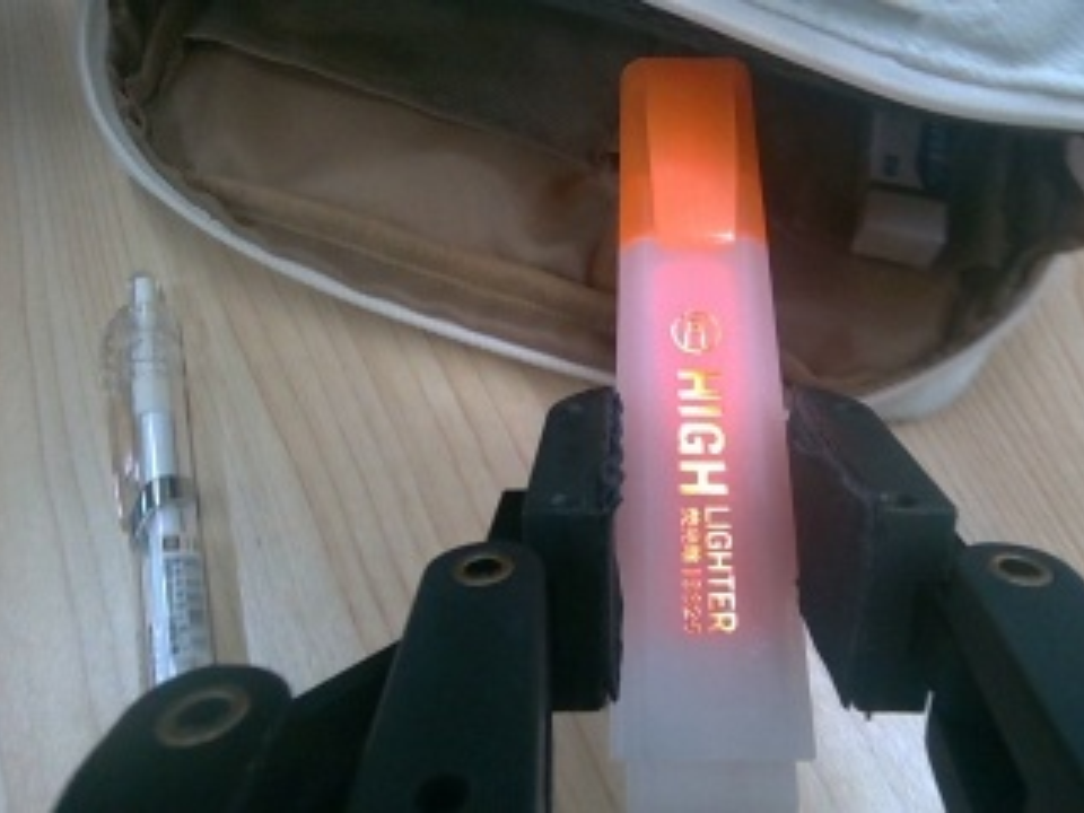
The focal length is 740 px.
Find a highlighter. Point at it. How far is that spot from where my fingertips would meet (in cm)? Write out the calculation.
Where the fingertips would meet: at (697, 448), depth ≈ 11.2 cm
Highlighter: at (713, 733), depth ≈ 7.7 cm
Ahead = object depth - fingertip depth = 7.7 - 11.2 = -3.5 cm
Right of the fingertips ≈ -0.1 cm
Down from the fingertips ≈ 2.8 cm
Total distance = sqrt(ahead^2 + right^2 + down^2) = sqrt((-3.5)^2 + (-0.1)^2 + 2.8^2) = 4.5 cm
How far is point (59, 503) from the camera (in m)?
0.155
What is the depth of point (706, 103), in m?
0.107
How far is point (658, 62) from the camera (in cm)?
11.4
